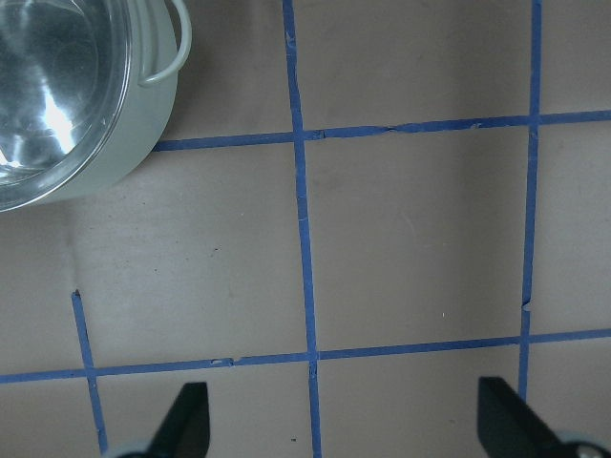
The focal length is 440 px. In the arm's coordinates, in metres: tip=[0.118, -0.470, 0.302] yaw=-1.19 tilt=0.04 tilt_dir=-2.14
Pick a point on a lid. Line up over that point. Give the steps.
Lid: pixel (64, 56)
Going straight down, the gripper lands at: (312, 242)
Error right in the image ~ -0.211 m
Error up in the image ~ 0.177 m
Image right, in the arm's axes = (cos(yaw), sin(yaw)) = (cos(-1.19), sin(-1.19)) = (0.372, -0.928)
Image up, in the arm's axes = (-sin(yaw), cos(yaw)) = (0.928, 0.372)
Move = error right * image right + error up * image up = -0.211 * (0.372, -0.928) + 0.177 * (0.928, 0.372) = (0.086, 0.262) m
Goal = tip + move = (0.118, -0.470) + (0.086, 0.262) = (0.204, -0.208) m
Length of the move = sqrt(0.086**2 + 0.262**2) = 0.276 m
Already lined up (within 0.02 m)? 0.276 >= 0.02, so no
